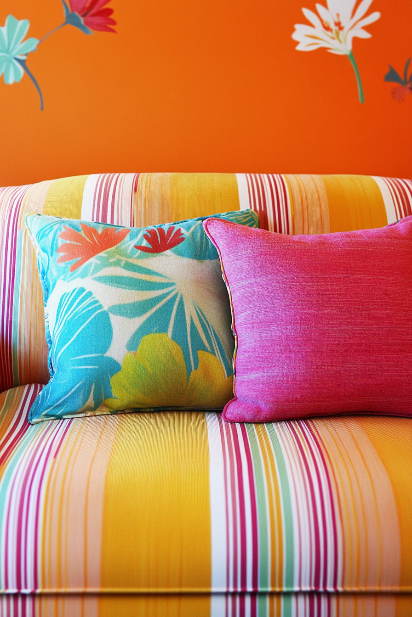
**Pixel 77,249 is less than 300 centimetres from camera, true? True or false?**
true

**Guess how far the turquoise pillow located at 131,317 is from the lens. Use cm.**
It's 114 centimetres away.

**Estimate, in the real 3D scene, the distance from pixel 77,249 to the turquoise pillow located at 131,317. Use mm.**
Around 174 millimetres, point to point.

